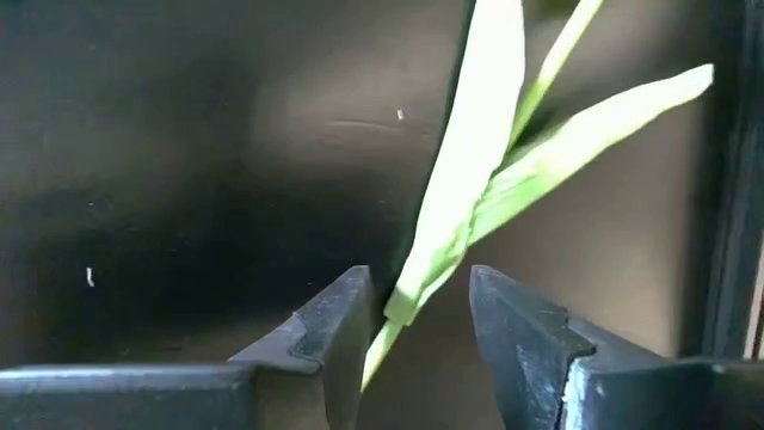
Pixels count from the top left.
I want to know the distance between the gripper fingertips and the green flower stem at [460, 209]. Use cm.
2.2

